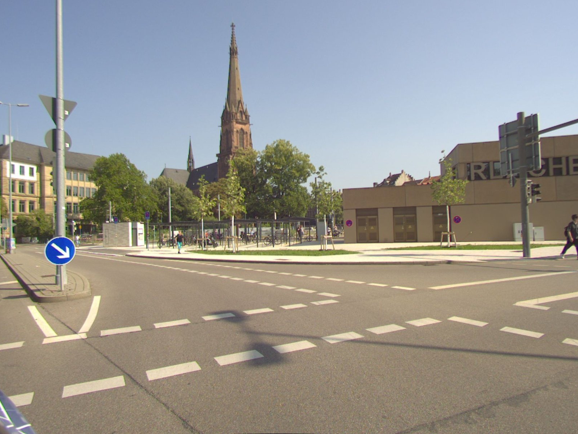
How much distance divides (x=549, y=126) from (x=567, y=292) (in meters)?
10.7

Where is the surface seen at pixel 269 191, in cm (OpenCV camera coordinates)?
(-411, -520, 7449)

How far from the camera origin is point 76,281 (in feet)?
30.3

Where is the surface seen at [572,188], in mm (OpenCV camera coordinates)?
(20499, -1978, 26620)

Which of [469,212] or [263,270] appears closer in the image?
[263,270]

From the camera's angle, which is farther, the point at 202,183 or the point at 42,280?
the point at 202,183

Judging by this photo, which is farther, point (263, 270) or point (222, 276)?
point (263, 270)

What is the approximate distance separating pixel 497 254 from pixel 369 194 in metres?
13.8

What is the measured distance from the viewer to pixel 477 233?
92.2ft

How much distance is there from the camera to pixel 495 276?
9.54 metres

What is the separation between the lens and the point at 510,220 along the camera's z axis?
2755 cm

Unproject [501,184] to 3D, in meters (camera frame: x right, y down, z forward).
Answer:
(16.10, -2.38, 27.78)

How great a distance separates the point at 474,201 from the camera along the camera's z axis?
28.2 metres

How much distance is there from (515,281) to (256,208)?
69.9 m

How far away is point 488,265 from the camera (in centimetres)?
1260

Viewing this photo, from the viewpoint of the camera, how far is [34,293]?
24.8 ft

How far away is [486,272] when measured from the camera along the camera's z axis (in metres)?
10.3

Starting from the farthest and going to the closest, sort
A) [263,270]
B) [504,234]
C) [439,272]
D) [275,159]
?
[275,159] → [504,234] → [263,270] → [439,272]

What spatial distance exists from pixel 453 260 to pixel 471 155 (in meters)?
17.3

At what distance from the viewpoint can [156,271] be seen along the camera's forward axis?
1292 centimetres

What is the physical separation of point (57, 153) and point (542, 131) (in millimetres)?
17485

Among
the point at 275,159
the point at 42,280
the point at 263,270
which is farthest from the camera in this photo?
the point at 275,159

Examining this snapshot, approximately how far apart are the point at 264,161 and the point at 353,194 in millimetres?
49342
